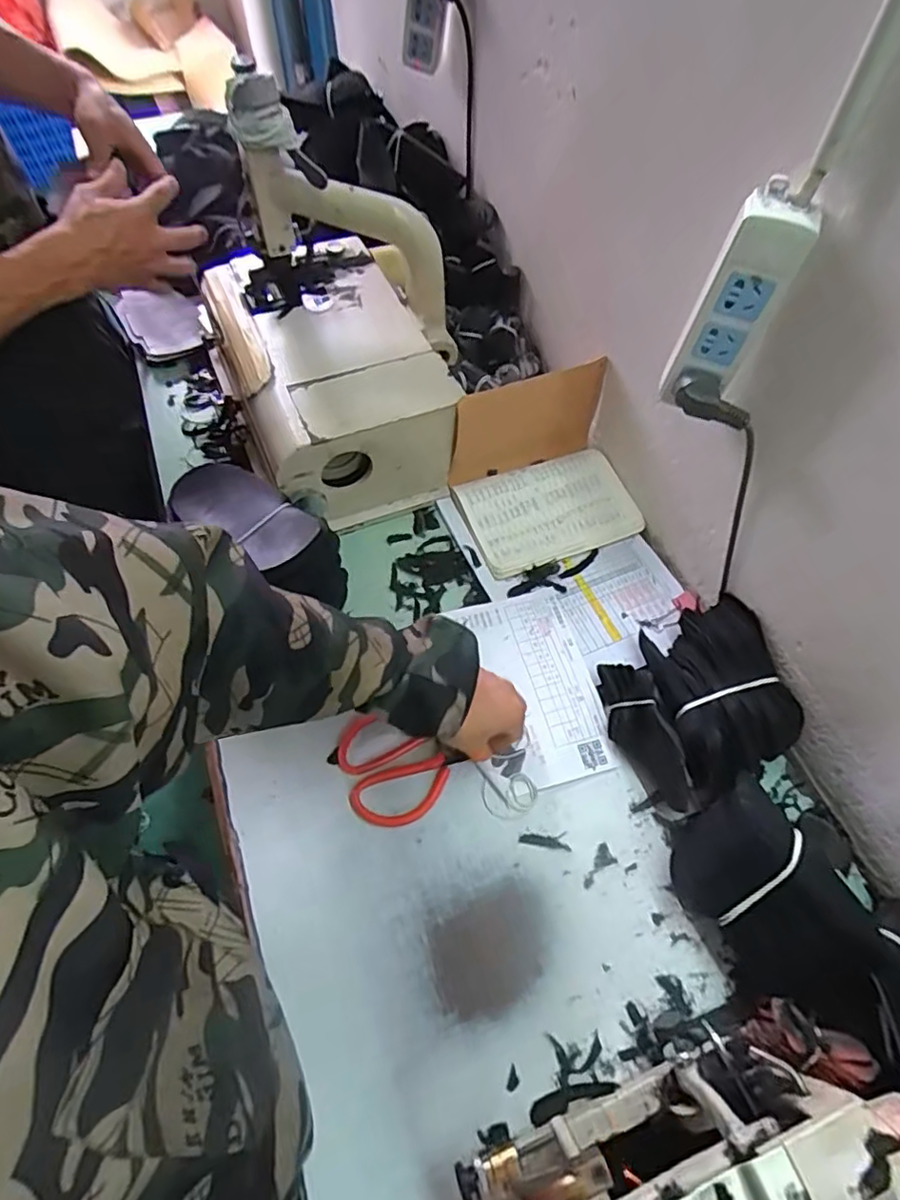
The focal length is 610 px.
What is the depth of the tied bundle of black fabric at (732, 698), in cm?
60.2
